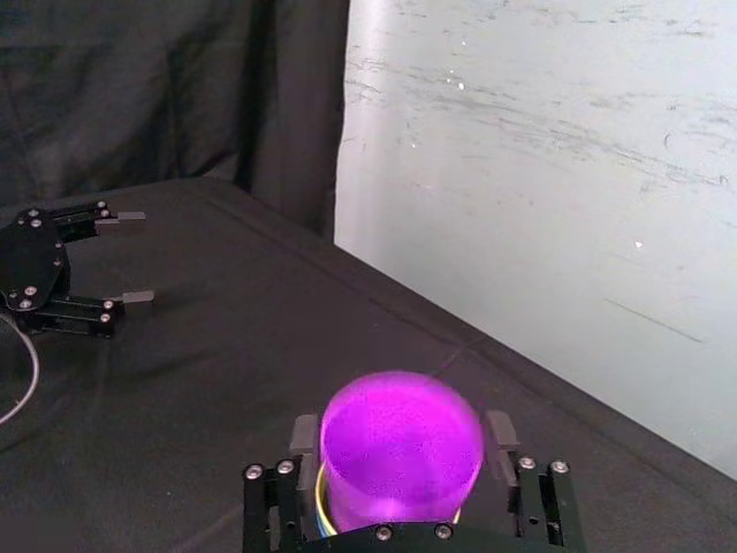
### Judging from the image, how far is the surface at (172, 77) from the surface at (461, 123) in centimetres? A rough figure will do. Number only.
44

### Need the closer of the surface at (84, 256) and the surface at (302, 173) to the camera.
surface at (84, 256)

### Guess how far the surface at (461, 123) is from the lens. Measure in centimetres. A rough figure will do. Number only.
71

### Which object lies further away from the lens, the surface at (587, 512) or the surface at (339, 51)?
surface at (339, 51)

